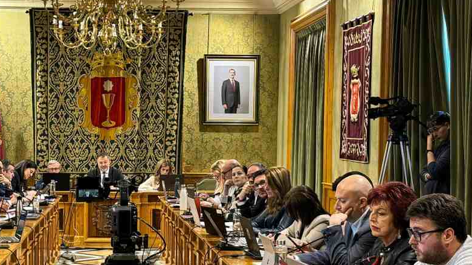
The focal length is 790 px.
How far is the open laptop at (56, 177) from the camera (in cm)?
1107.0
